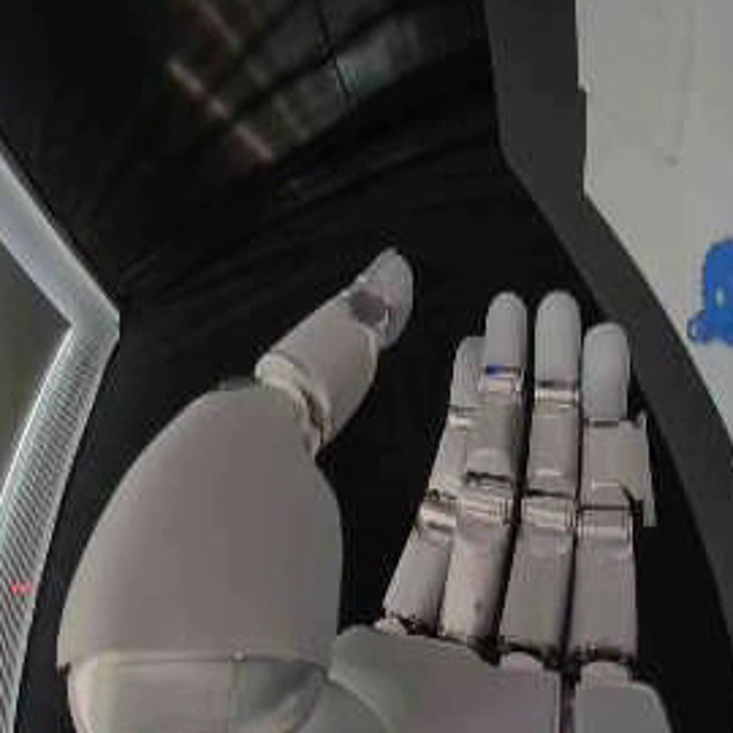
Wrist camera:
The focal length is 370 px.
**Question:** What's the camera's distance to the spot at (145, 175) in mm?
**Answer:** 1146 millimeters

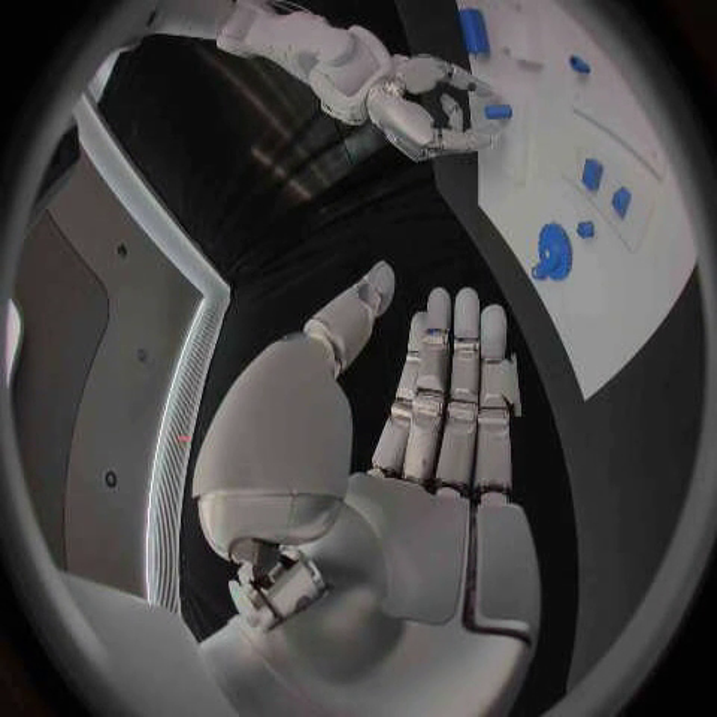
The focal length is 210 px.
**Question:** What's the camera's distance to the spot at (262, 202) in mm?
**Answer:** 1041 millimeters

